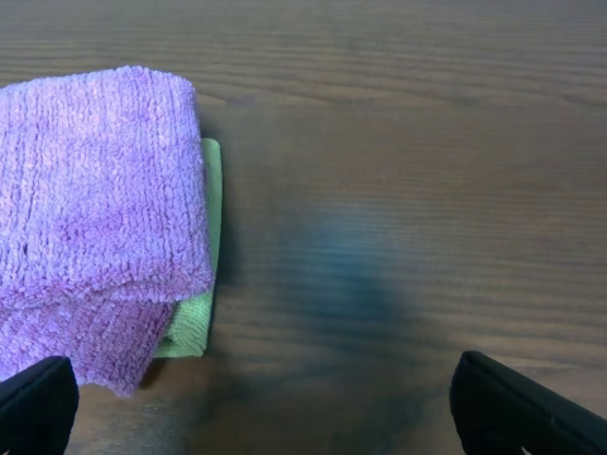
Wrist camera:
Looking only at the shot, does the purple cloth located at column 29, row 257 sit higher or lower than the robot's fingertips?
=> Higher.
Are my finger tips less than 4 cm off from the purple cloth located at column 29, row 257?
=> No.
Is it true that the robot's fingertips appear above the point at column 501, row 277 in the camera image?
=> No.
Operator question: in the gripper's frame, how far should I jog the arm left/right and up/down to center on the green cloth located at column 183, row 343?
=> 3.2 cm left, 5.7 cm down.
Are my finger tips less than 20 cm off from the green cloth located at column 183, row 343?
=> Yes.
